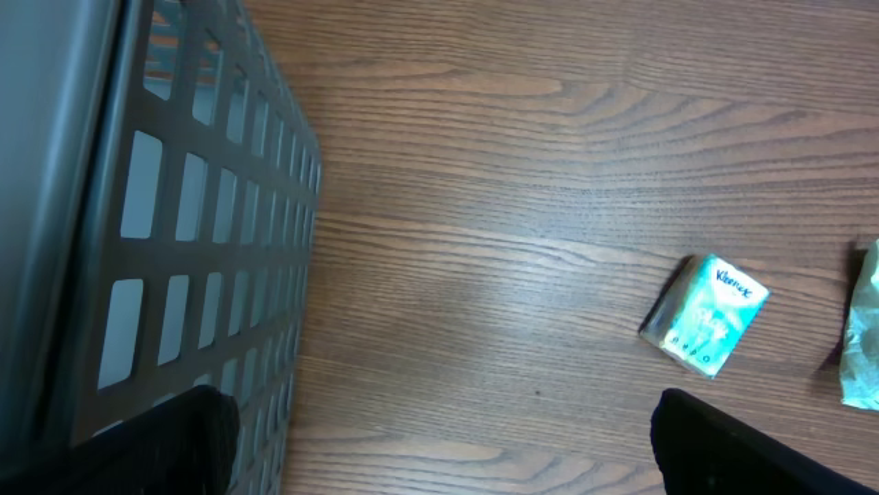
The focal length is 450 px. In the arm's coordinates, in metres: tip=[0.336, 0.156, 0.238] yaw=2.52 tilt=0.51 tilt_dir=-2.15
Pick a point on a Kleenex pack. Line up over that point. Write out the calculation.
Kleenex pack: at (709, 307)
Going straight down, the gripper lands at: (446, 309)
Offset right in the image ~ 0.182 m
Offset up in the image ~ 0.006 m
Image right, in the arm's axes = (cos(yaw), sin(yaw)) = (cos(2.52), sin(2.52)) = (-0.813, 0.582)
Image up, in the arm's axes = (-sin(yaw), cos(yaw)) = (-0.582, -0.813)
Move = offset right * image right + offset up * image up = 0.182 * (-0.813, 0.582) + 0.006 * (-0.582, -0.813) = (-0.151, 0.101) m
New position = tip + move = (0.336, 0.156) + (-0.151, 0.101) = (0.185, 0.257) m
Length of the move = sqrt((-0.151)**2 + 0.101**2) = 0.182 m
Already lined up (within 0.02 m)? 0.182 >= 0.02, so no
